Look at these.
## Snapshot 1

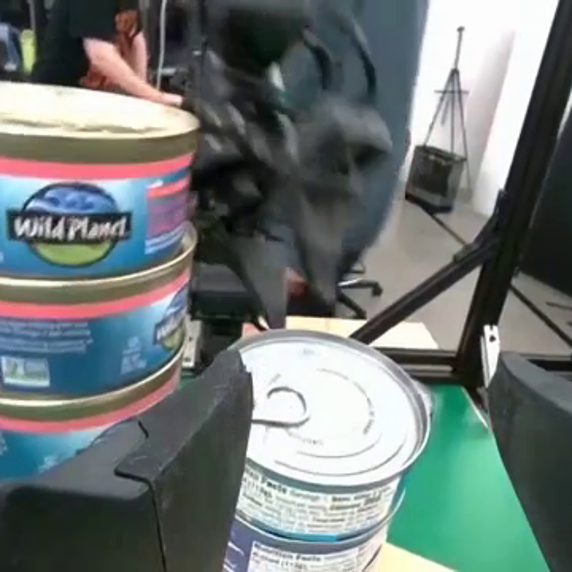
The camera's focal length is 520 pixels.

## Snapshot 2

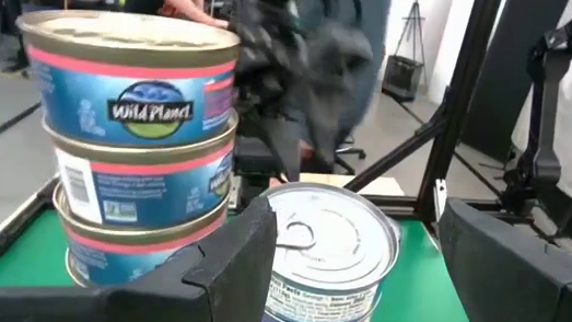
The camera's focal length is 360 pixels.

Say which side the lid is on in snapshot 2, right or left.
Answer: left
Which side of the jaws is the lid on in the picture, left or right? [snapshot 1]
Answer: left
